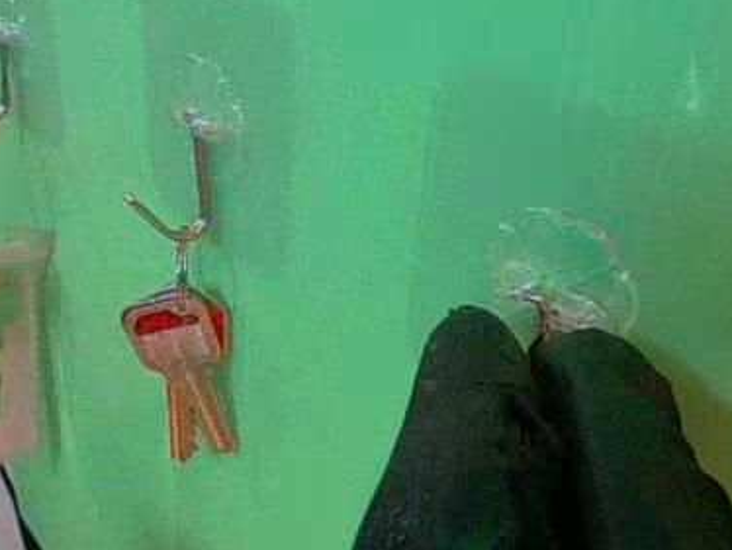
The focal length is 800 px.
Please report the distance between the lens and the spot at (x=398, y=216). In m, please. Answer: Looks like 0.127 meters.
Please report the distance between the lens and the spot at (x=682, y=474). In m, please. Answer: Looks like 0.069 meters.
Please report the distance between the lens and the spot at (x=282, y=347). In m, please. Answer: Looks like 0.169 meters.
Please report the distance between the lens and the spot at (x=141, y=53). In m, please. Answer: Looks like 0.179 meters.
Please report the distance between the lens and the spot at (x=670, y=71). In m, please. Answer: Looks like 0.084 meters.
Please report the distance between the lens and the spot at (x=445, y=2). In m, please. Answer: Looks like 0.107 meters.
